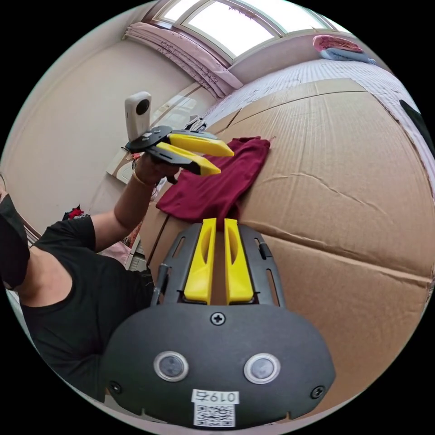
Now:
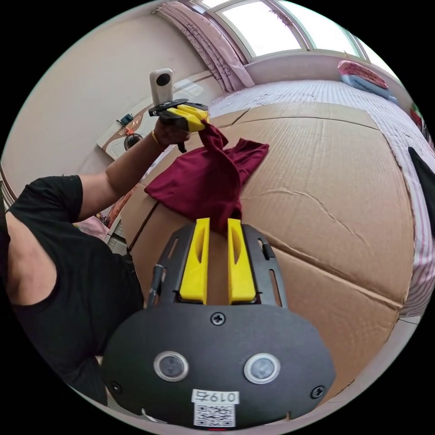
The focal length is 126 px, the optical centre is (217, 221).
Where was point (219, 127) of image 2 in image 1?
[216, 133]
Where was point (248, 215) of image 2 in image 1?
[246, 209]
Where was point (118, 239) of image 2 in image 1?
[140, 257]
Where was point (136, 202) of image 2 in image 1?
[151, 219]
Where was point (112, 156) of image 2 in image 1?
[123, 180]
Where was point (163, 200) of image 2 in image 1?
[172, 212]
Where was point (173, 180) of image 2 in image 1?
[179, 191]
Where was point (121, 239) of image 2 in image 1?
[142, 256]
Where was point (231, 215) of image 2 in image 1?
[228, 212]
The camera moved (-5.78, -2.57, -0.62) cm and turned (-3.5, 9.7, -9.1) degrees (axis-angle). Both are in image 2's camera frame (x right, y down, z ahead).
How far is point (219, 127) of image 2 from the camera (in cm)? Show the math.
Match in image 1: (216, 133)
Lens distortion: too large to triangulate
Depth: about 87.6 cm
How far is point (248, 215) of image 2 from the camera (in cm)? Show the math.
Match in image 1: (246, 209)
Lens distortion: small
Corrected for the turn = (246, 209) rotated by (3.5, -9.7, 9.1) degrees = (226, 205)
Disparity in x = 226 - 248 = -22 px
Pixels from centre = 226 - 217 = 9 px
Depth = (focal length * move right - pixels from centre * move ahead) / disparity = (126 * (-5.78) - 9 * (-0.62)) / (-22) = (-728.28 - (-5.58)) / (-22) = -722.7 / (-22) = 32.9 cm
